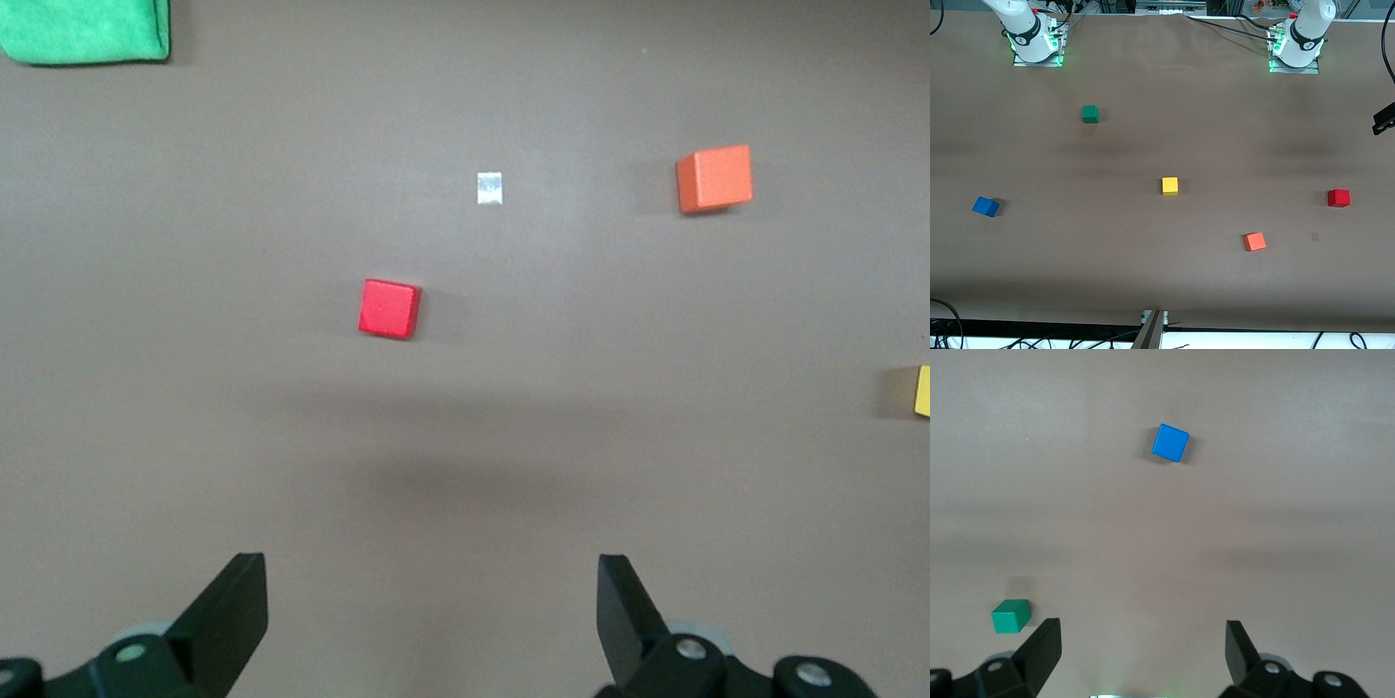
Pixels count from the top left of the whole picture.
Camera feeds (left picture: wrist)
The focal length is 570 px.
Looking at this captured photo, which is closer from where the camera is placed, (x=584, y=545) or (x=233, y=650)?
(x=233, y=650)

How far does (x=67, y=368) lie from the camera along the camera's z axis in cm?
58.5

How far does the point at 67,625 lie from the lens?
625 mm

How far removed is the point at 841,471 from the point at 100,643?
2.731ft

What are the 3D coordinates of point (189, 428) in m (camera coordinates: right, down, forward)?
(-0.296, 0.077, 0.591)

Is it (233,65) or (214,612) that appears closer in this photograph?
(214,612)

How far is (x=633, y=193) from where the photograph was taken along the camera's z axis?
551 millimetres

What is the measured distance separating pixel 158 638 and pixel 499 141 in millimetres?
518

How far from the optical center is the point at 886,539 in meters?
0.594

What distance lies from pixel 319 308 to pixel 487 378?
0.610 ft

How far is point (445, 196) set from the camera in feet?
1.819

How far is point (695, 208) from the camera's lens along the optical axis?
0.519 m

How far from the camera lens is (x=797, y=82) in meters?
0.534

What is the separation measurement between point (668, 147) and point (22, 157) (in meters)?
0.639

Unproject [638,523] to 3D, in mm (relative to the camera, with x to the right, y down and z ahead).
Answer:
(180, 178, 597)

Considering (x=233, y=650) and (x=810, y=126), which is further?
(x=810, y=126)

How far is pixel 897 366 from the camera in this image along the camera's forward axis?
0.570 meters
